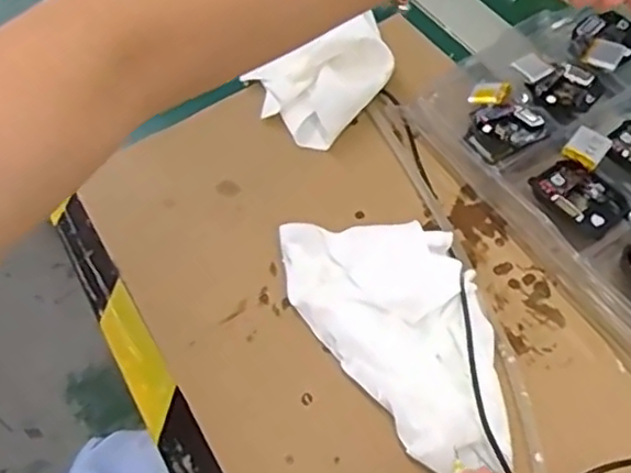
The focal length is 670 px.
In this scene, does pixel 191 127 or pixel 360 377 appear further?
pixel 191 127

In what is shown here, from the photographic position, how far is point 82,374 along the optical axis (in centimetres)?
118.0

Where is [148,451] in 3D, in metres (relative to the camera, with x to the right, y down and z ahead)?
(-0.138, 0.179, 0.587)

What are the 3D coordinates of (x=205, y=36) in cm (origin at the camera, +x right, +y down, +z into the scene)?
(-4.8, -8.7, 29.1)

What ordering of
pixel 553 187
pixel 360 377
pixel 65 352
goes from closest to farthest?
pixel 360 377 < pixel 553 187 < pixel 65 352

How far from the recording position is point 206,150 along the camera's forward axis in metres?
0.45

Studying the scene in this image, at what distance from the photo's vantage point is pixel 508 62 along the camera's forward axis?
0.43 meters

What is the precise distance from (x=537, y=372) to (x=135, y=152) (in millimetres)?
289

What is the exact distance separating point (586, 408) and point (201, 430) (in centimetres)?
19.3

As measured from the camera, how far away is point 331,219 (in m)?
0.41

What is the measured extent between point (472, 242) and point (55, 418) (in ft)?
3.21

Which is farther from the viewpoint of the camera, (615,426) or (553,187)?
(553,187)

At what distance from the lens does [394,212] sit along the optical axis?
40.0cm

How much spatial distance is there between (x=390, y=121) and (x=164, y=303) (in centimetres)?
18.1

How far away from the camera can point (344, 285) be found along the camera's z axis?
35.8 cm

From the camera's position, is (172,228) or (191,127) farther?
(191,127)

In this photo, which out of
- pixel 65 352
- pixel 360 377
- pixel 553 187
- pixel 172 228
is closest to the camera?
pixel 360 377

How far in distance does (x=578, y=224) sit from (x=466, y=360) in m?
0.10

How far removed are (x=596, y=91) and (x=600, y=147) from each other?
0.189 ft

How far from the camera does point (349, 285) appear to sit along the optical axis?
1.175 ft

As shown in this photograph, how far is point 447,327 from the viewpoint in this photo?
34.0 cm

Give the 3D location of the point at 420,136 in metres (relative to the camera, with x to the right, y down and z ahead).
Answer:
(0.069, -0.065, 0.430)

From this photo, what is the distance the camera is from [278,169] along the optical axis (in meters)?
0.43
